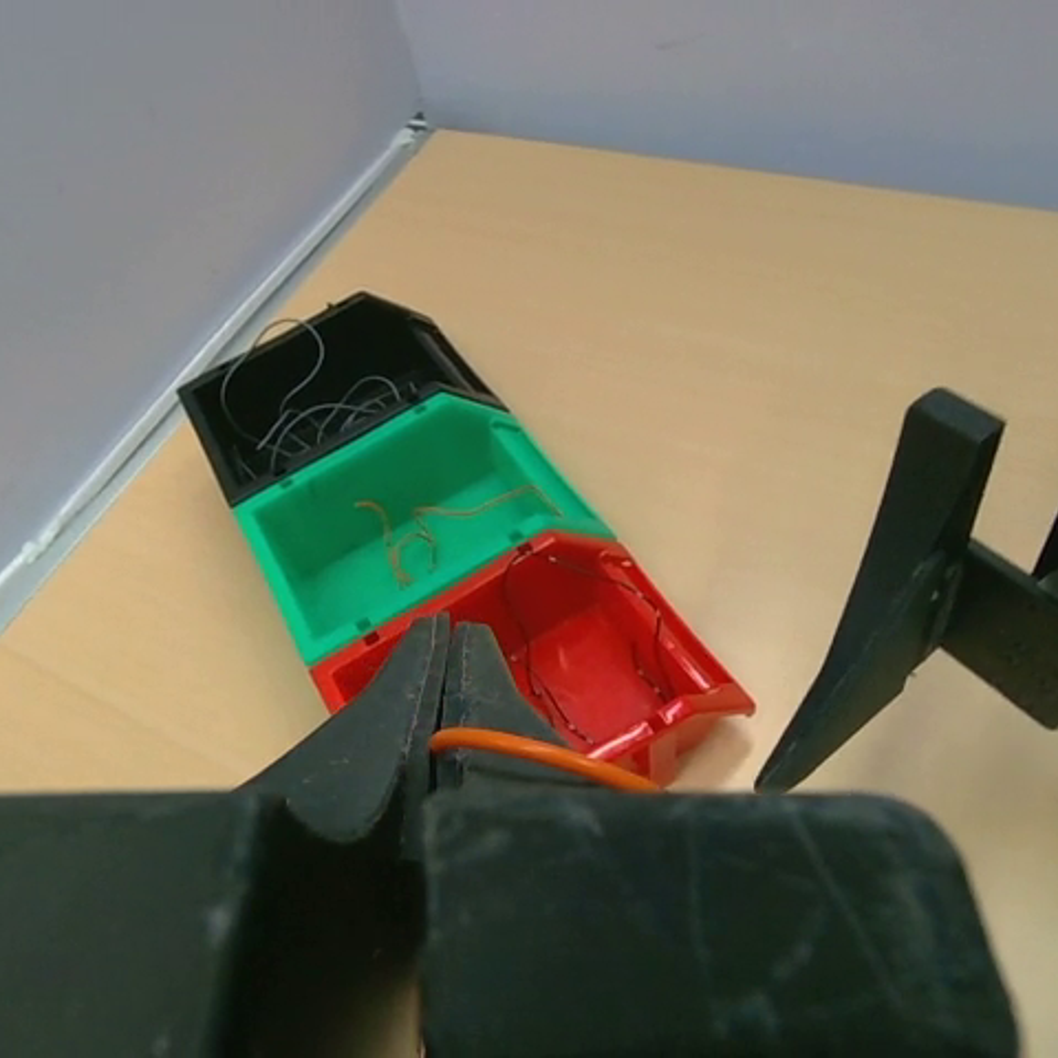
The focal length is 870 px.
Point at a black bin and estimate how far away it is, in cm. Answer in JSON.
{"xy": [389, 358], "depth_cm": 60.0}
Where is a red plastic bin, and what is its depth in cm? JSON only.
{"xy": [609, 666], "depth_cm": 47.6}
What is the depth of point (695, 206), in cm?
68.9
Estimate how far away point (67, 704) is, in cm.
53.2
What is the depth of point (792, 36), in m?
0.629
